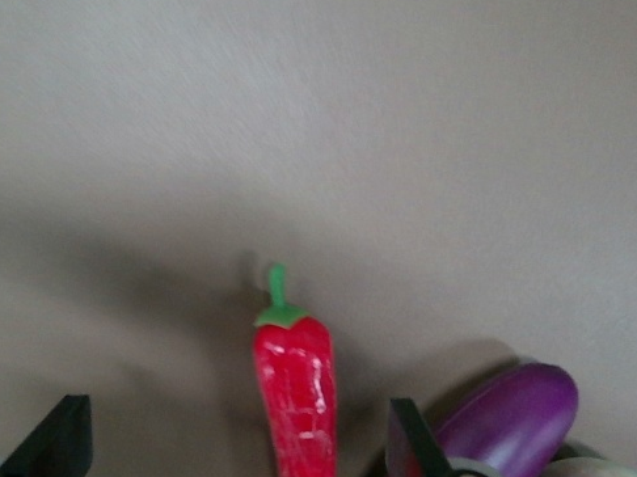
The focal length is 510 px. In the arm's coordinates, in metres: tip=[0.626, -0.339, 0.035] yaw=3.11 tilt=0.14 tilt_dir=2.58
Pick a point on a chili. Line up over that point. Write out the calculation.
Chili: pixel (296, 416)
Spot straight below the gripper: (234, 349)
Gap right in the image ≈ 0.022 m
Gap up in the image ≈ -0.016 m
Image right, in the arm's axes = (cos(yaw), sin(yaw)) = (cos(3.11), sin(3.11)) = (-1.000, 0.032)
Image up, in the arm's axes = (-sin(yaw), cos(yaw)) = (-0.032, -1.000)
Move = gap right · image right + gap up · image up = 0.022 · (-1.000, 0.032) + (-0.016) · (-0.032, -1.000) = (-0.021, 0.017) m
New position = tip + move = (0.626, -0.339) + (-0.021, 0.017) = (0.605, -0.322) m
Length of the move = √((-0.021)² + 0.017²) = 0.027 m
Already lined up (within 0.02 m)? 0.027 ≥ 0.02, so no
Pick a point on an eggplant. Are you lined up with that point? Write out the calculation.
Eggplant: pixel (505, 426)
Spot straight below the gripper: (234, 349)
Gap right in the image ≈ 0.103 m
Gap up in the image ≈ -0.026 m
Image right, in the arm's axes = (cos(yaw), sin(yaw)) = (cos(3.11), sin(3.11)) = (-1.000, 0.032)
Image up, in the arm's axes = (-sin(yaw), cos(yaw)) = (-0.032, -1.000)
Move = gap right · image right + gap up · image up = 0.103 · (-1.000, 0.032) + (-0.026) · (-0.032, -1.000) = (-0.102, 0.029) m
New position = tip + move = (0.626, -0.339) + (-0.102, 0.029) = (0.524, -0.310) m
Length of the move = √((-0.102)² + 0.029²) = 0.106 m
Lined up (within 0.02 m)? 0.106 ≥ 0.02, so no
